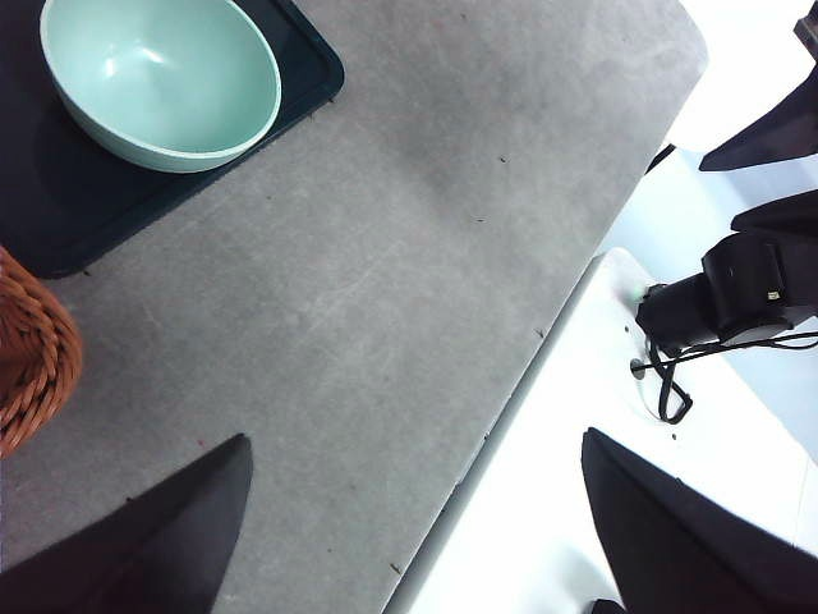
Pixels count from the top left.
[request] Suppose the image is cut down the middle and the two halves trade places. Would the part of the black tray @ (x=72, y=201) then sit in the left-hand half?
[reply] no
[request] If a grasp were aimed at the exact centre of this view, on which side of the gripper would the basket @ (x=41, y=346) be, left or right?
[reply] left
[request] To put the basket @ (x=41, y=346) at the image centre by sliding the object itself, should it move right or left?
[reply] right
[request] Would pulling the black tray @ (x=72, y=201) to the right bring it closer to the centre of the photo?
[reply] yes
